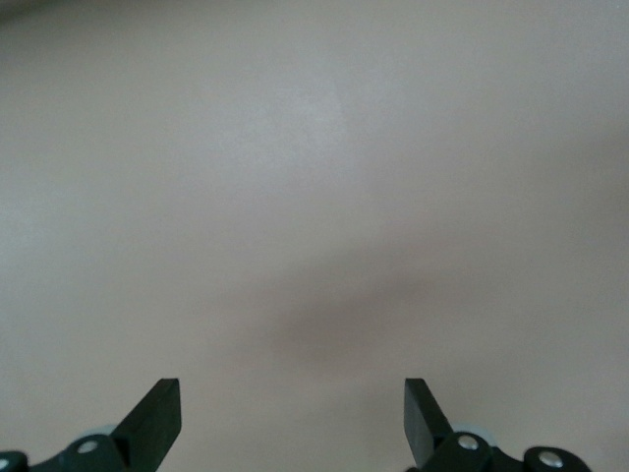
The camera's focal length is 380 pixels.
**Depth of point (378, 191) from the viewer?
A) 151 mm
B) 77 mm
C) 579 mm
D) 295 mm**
C

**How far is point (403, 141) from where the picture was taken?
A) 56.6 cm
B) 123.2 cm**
A

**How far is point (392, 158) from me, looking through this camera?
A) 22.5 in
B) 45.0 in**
A

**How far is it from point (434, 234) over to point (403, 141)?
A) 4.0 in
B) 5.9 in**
B

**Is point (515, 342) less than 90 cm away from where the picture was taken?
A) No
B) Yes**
B

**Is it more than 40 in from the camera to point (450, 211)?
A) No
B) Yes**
A

